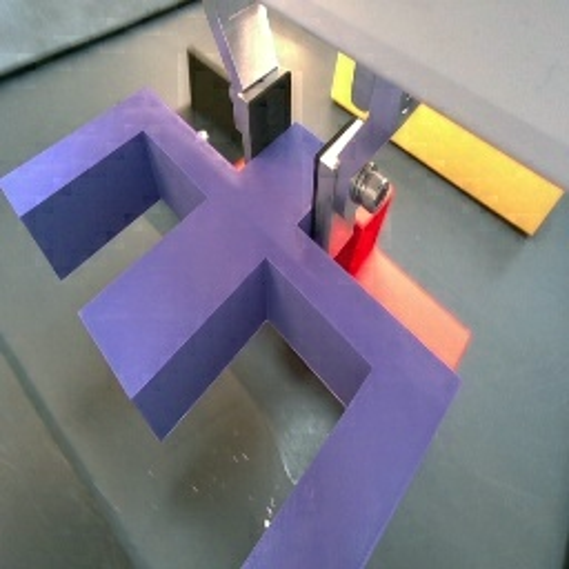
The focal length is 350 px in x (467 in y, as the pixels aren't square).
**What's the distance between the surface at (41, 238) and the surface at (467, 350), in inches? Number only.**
10.8

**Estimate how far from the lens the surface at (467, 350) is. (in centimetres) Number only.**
26.1

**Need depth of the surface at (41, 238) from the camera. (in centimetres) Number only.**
14.3

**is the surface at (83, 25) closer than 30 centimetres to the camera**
No.

